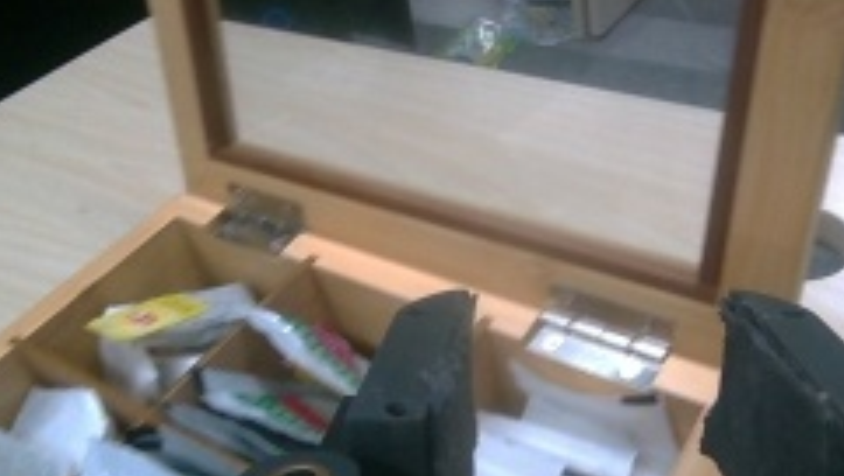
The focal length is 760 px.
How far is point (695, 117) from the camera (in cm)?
19.1
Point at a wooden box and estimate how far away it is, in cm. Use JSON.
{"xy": [488, 194], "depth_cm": 23.0}
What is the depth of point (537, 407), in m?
0.225
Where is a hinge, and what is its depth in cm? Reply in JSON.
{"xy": [607, 341], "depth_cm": 21.1}
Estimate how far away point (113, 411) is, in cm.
21.8
